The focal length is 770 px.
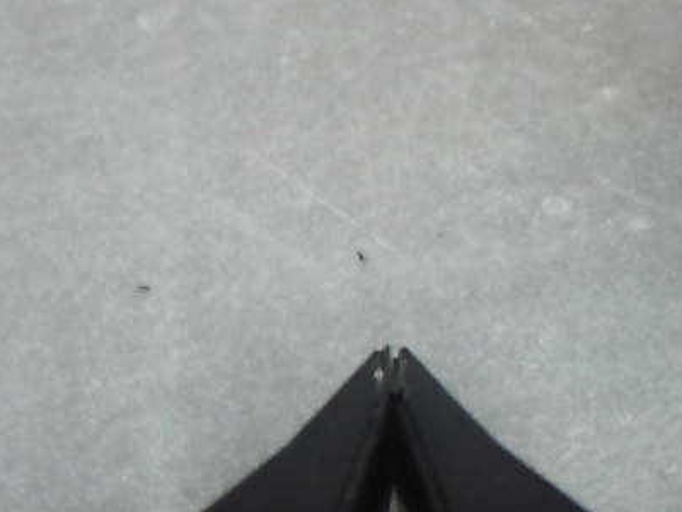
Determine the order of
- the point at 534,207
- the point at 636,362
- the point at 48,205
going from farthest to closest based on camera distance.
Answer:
the point at 48,205 > the point at 534,207 > the point at 636,362

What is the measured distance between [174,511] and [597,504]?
107 millimetres

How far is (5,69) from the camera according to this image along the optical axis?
0.377 m

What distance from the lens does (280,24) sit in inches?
15.12

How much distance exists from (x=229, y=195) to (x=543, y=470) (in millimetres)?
153

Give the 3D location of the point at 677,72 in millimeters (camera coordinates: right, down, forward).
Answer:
(144, -78, 320)

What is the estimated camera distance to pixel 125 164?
31.3cm

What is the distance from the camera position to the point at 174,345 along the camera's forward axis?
0.244m

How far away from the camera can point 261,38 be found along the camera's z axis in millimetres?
376

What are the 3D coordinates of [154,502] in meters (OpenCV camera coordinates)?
(-0.048, 0.063, 0.208)

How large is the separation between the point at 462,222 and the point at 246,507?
7.72 inches

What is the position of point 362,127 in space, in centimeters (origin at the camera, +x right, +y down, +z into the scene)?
(0.9, -5.3, 31.5)

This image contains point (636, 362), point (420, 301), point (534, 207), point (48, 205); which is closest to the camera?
point (636, 362)

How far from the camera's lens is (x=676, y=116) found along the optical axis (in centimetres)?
29.8

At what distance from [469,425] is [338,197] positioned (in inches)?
7.49

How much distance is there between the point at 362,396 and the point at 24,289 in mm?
192

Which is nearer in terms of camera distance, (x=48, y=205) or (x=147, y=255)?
(x=147, y=255)

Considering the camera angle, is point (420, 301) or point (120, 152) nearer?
point (420, 301)

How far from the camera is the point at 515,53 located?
34.3 centimetres

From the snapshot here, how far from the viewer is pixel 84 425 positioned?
8.93 inches

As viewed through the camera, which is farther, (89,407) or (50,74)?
(50,74)

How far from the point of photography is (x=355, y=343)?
0.776ft
